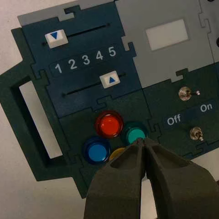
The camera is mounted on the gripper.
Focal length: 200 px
- the top switch at (186, 93) → the spot at pixel (210, 166) length (cm): 18.5
- the spot at pixel (74, 20) range from camera (cm): 21.4
- lens-to-bottom switch at (196, 133) distance (cm): 24.3
